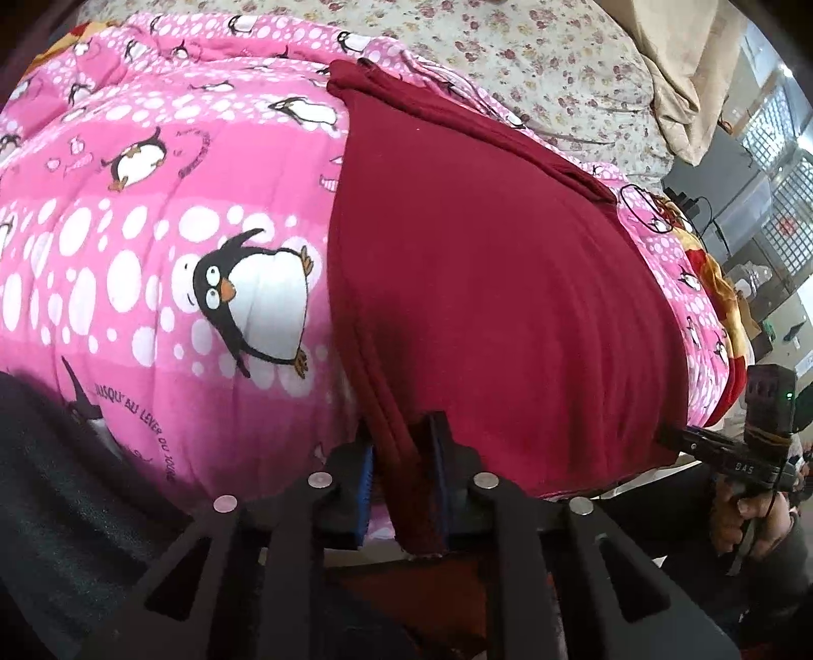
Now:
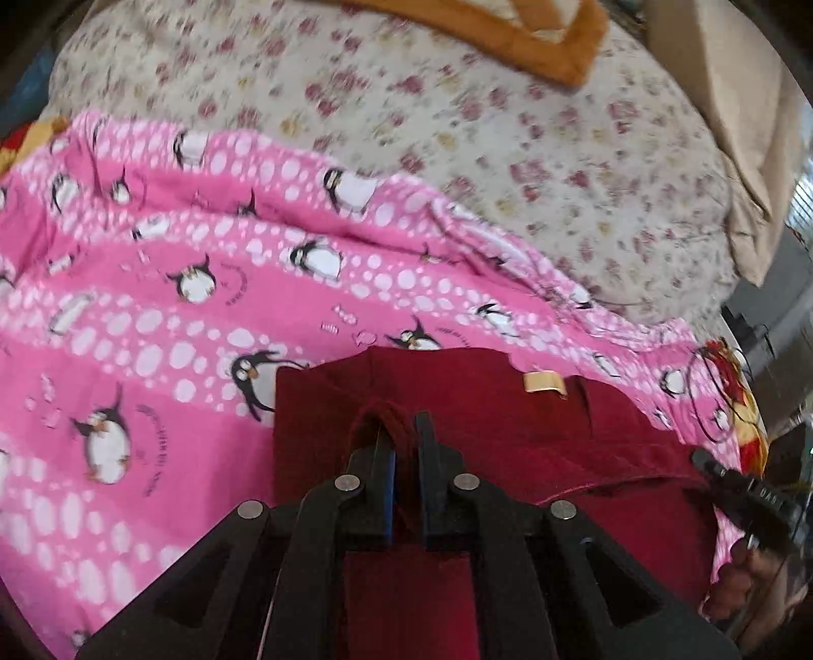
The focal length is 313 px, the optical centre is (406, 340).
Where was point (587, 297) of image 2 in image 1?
[520, 122]
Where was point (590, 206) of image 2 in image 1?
[517, 71]
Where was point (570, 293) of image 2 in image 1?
[505, 115]
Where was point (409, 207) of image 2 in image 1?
[389, 53]
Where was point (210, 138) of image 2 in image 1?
[259, 18]
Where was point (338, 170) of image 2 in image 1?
[347, 33]
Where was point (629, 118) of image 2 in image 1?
[547, 19]
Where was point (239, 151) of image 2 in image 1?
[279, 25]
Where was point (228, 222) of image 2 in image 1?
[272, 59]
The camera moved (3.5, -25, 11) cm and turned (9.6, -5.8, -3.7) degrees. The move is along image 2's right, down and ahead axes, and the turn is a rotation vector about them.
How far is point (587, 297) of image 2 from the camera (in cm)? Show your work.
Same point in image 1: (520, 122)
Lens distortion: too large to triangulate
Depth ≈ 37.0 cm
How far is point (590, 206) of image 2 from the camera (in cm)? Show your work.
Same point in image 1: (517, 71)
Lens distortion: too large to triangulate
Depth ≈ 35.7 cm
